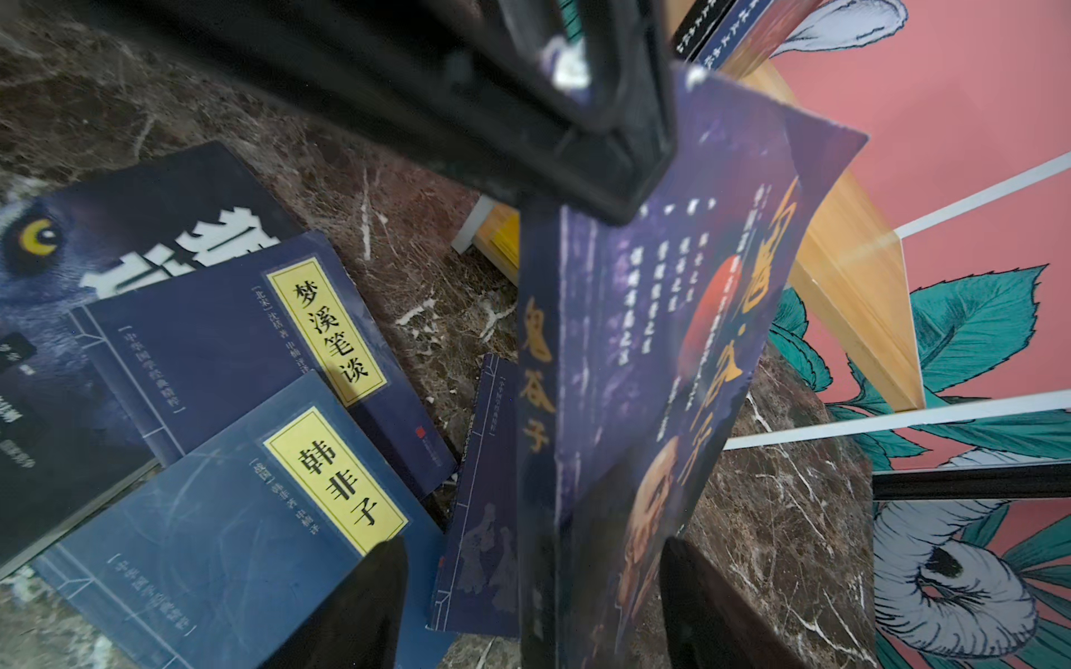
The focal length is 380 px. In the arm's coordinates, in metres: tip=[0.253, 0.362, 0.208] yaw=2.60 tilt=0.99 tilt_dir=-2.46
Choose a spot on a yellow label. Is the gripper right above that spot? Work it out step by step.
Yellow label: at (310, 449)
Going straight down, the gripper lands at: (390, 544)
Offset right in the picture ≈ -0.058 m
Offset up in the picture ≈ 0.047 m
Picture right, in the arm's axes = (cos(yaw), sin(yaw)) = (cos(2.60), sin(2.60)) = (-0.857, 0.516)
Picture up, in the arm's axes = (-sin(yaw), cos(yaw)) = (-0.516, -0.857)
Move = offset right × picture right + offset up × picture up = -0.058 × (-0.857, 0.516) + 0.047 × (-0.516, -0.857) = (0.025, -0.070) m
New position = tip + move = (0.253, 0.362) + (0.025, -0.070) = (0.278, 0.292) m
Length of the move = √(0.025² + (-0.070)²) = 0.074 m
Lined up (within 0.02 m)? 0.074 ≥ 0.02, so no
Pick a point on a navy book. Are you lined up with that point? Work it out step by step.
Navy book: at (474, 605)
Going straight down, the gripper lands at: (390, 544)
Offset right in the picture ≈ 0.056 m
Offset up in the picture ≈ -0.035 m
Picture right, in the arm's axes = (cos(yaw), sin(yaw)) = (cos(2.60), sin(2.60)) = (-0.857, 0.516)
Picture up, in the arm's axes = (-sin(yaw), cos(yaw)) = (-0.516, -0.857)
Move = offset right × picture right + offset up × picture up = 0.056 × (-0.857, 0.516) + (-0.035) × (-0.516, -0.857) = (-0.030, 0.059) m
New position = tip + move = (0.253, 0.362) + (-0.030, 0.059) = (0.223, 0.421) m
Length of the move = √((-0.030)² + 0.059²) = 0.066 m
Lined up (within 0.02 m)? 0.066 ≥ 0.02, so no
